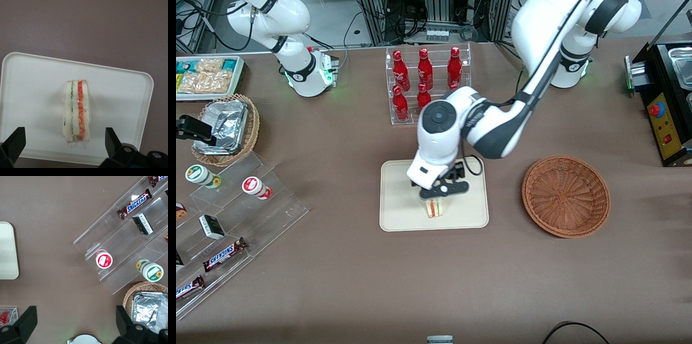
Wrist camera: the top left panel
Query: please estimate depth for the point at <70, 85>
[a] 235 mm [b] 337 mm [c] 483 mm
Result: b
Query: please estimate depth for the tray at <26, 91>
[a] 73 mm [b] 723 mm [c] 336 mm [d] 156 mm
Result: c
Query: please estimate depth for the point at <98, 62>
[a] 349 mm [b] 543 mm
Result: a
